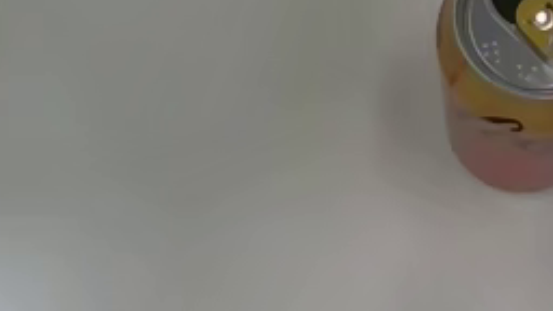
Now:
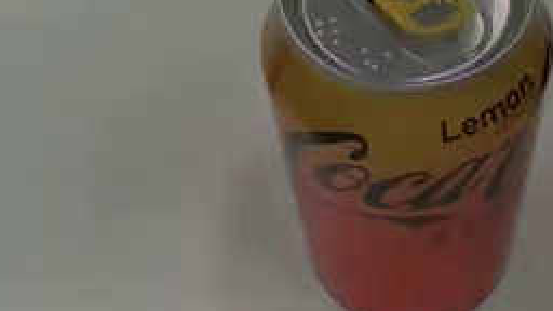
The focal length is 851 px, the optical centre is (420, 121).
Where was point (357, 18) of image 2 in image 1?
[510, 42]
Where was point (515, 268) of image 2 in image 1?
out of view
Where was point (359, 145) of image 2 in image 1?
[515, 125]
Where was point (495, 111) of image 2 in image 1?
out of view
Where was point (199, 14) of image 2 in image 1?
out of view
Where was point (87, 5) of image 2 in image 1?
out of view
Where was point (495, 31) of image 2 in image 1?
out of view
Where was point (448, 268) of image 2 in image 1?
out of view
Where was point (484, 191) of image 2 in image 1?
out of view
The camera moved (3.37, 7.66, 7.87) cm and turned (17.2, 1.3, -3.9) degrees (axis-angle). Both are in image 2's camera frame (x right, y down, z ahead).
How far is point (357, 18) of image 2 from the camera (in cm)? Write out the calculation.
Same point in image 1: (510, 42)
Lens distortion: small
Corrected for the turn = (510, 42) rotated by (-17.2, -1.3, 3.9) degrees = (488, 306)
Parallax in y = 306 - 18 = 288 px
Pixels from centre = 306 - 121 = 185 px
Depth = (focal length * move down - pixels from centre * move ahead) / parallax = (851 * 7.66 - 185 * 7.87) / 288 = (6518.66 - 1455.95) / 288 = 5062.71 / 288 = 17.6 cm
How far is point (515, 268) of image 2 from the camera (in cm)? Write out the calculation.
Same point in image 1: out of view, so can't triangulate
Depth: about 27.4 cm
